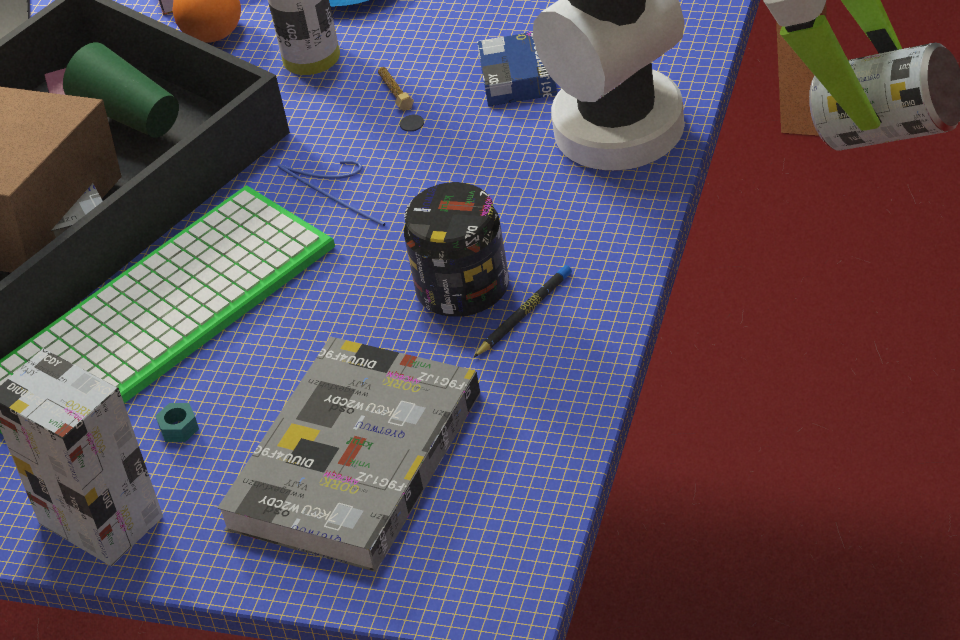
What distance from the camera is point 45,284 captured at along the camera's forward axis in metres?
2.085

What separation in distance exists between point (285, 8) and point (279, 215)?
248 millimetres

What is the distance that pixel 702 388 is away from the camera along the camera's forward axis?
3219mm

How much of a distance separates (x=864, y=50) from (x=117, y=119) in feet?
5.888

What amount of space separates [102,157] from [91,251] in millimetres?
130

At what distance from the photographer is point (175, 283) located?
2106mm

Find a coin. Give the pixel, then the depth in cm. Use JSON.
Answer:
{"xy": [411, 123], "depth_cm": 225.7}

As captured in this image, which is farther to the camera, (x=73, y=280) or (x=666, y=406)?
(x=666, y=406)

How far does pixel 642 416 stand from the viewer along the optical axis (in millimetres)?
3195

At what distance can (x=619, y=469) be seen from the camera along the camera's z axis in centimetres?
312.8

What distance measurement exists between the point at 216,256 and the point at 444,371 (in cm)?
29.6

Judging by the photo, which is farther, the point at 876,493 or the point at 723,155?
the point at 723,155

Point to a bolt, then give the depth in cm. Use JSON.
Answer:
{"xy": [396, 90], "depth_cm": 228.2}

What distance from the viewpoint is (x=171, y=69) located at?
7.669 feet

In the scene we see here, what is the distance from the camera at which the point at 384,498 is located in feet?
6.109

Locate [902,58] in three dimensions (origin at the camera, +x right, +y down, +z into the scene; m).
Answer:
(0.346, -0.214, 1.823)

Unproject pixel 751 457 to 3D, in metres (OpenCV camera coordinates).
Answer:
(0.380, 0.192, 3.113)

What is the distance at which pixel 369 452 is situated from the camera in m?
1.902

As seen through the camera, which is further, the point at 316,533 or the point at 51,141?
the point at 51,141
